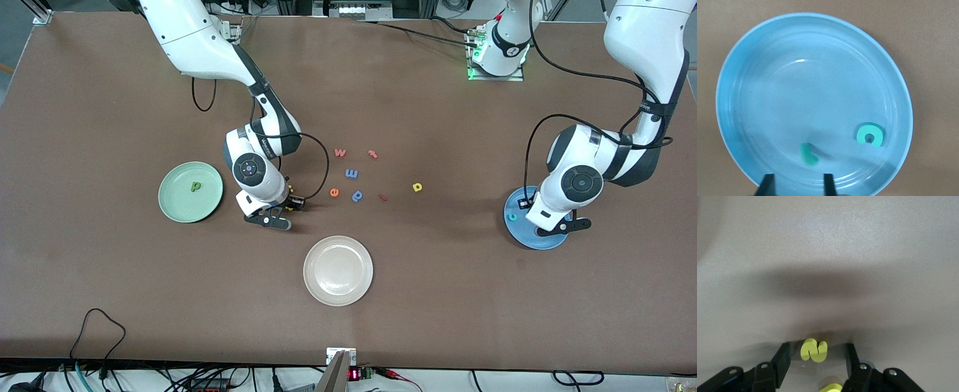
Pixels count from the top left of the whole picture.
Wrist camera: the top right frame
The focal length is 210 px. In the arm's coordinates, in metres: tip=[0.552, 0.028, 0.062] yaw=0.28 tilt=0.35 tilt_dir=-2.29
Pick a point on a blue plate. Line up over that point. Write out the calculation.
Blue plate: at (735, 137)
Spot straight below the gripper: (820, 148)
Offset right in the picture ≈ -0.097 m
Offset up in the picture ≈ 0.008 m
Picture right, in the arm's axes = (cos(yaw), sin(yaw)) = (cos(0.28), sin(0.28)) = (0.961, 0.276)
Picture up, in the arm's axes = (-sin(yaw), cos(yaw)) = (-0.276, 0.961)
Move = offset right × picture right + offset up × picture up = -0.097 × (0.961, 0.276) + 0.008 × (-0.276, 0.961) = (-0.095, -0.019) m
Target = tip + move = (0.552, 0.028) + (-0.095, -0.019) = (0.457, 0.009) m
Distance to move = √((-0.095)² + (-0.019)²) = 0.097 m
Lined up already (within 0.02 m)? 0.097 ≥ 0.02, so no
